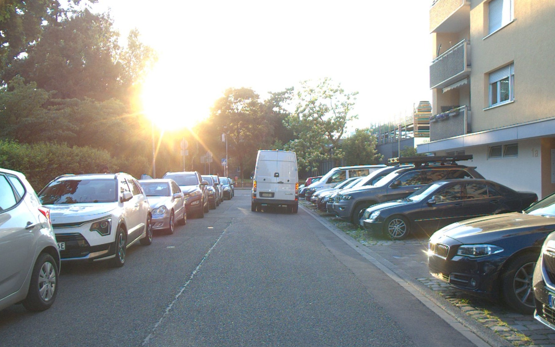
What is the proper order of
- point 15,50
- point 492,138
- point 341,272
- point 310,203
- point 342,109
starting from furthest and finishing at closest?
point 342,109 > point 310,203 > point 492,138 > point 15,50 > point 341,272

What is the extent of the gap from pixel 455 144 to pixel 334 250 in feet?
43.3

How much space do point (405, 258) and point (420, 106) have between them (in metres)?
54.0

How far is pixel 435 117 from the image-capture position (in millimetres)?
24847

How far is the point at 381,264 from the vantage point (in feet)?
30.0

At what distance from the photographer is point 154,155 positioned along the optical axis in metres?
32.0

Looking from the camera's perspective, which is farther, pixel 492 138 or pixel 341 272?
pixel 492 138

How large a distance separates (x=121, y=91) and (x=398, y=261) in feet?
130

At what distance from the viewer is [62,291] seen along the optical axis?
6124 millimetres

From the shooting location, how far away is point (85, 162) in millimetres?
21044

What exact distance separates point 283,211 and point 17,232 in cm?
1783

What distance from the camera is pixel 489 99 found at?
66.8 feet

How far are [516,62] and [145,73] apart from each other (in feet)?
161

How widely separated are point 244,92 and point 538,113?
2580 inches

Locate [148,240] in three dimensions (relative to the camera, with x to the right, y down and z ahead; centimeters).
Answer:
(-282, 139, 1089)

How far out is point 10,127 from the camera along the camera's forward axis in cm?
2251

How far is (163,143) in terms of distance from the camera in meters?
39.6

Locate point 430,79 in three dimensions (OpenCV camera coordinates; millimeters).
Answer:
(7906, -4638, 25940)

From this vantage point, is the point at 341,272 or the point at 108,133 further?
the point at 108,133

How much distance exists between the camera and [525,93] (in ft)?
56.7

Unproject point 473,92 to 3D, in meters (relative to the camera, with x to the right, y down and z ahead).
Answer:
(8.42, -3.32, 21.51)

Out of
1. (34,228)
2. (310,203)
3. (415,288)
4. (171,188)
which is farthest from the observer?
(310,203)
